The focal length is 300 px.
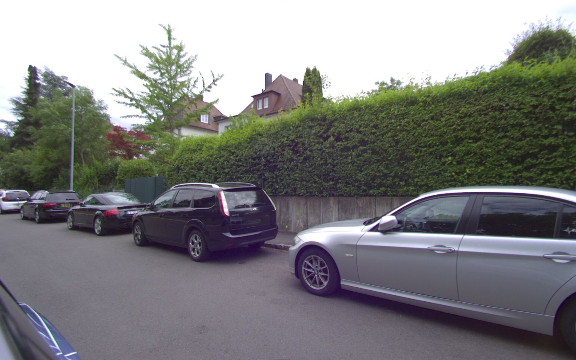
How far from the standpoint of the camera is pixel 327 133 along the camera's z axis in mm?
9000

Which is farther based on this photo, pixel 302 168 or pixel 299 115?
pixel 299 115

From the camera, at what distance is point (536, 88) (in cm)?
534

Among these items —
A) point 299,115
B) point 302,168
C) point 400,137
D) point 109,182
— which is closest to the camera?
point 400,137

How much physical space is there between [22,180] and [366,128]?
3215 centimetres

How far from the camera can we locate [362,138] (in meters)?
8.86

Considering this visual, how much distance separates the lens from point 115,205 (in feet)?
31.7

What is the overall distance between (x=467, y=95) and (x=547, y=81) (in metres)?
1.23

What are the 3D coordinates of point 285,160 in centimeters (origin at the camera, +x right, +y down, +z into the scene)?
(5, -55, 882)

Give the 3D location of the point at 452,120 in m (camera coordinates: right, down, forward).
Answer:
(3.52, -1.19, 6.25)

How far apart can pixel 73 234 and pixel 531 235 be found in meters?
11.9

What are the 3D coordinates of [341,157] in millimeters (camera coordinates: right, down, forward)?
(1492, -552, 7743)

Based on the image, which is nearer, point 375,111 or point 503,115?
point 503,115

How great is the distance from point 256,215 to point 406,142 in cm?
363

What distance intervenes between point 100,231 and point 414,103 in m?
9.63

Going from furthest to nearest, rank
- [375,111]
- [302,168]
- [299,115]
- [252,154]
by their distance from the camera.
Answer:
1. [252,154]
2. [299,115]
3. [302,168]
4. [375,111]

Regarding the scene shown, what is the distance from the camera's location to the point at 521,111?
17.5 ft

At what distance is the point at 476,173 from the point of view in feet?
19.0

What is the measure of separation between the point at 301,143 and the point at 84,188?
19.3m

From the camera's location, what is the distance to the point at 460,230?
14.1 feet

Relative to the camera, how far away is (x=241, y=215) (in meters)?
5.75

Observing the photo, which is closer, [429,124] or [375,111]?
[429,124]

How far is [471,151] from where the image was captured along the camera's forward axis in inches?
232
